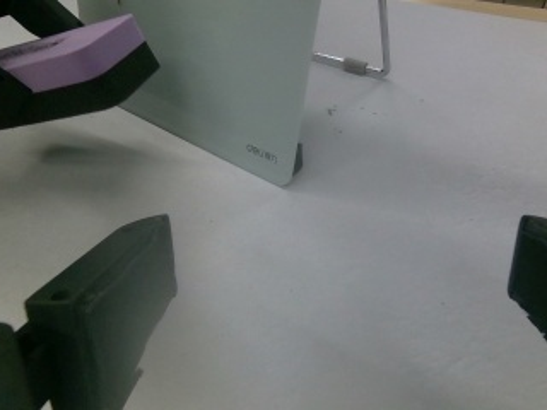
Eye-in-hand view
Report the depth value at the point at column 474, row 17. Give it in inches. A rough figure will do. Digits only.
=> 14
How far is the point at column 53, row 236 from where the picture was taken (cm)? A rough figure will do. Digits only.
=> 19
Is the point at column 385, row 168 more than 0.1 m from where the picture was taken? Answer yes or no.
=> yes
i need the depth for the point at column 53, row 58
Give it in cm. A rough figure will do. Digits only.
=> 16
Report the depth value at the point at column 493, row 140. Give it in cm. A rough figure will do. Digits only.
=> 21
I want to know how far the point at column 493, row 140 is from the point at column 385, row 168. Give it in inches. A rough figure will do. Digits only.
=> 3
